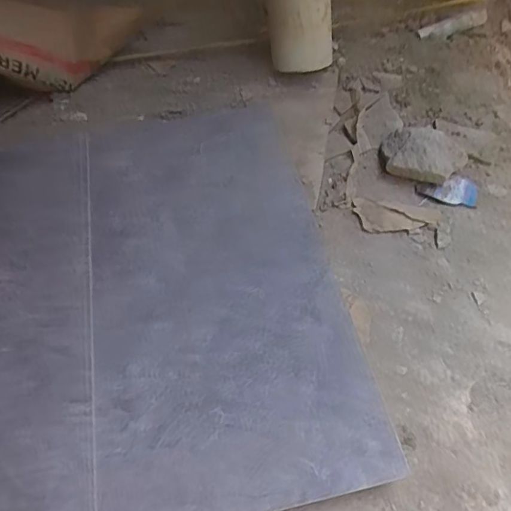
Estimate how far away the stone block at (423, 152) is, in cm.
77.0
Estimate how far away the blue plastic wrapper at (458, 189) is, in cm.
77.7
